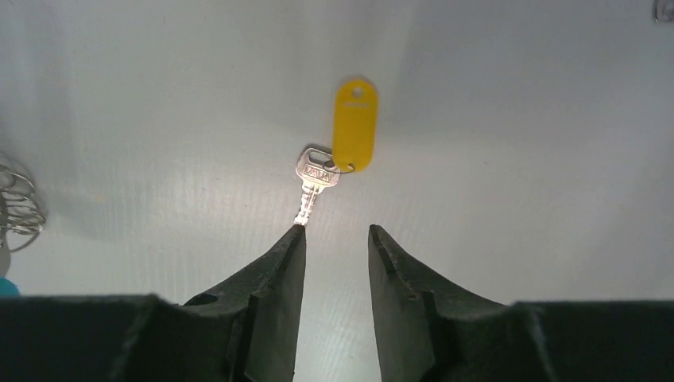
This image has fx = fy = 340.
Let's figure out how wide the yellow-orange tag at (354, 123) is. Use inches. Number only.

0.9

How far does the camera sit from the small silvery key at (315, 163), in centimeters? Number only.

19.2

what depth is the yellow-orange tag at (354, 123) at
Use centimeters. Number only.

18.2

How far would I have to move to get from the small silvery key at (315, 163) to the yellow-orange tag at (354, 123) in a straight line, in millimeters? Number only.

31

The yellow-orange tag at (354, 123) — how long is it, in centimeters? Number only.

5.0

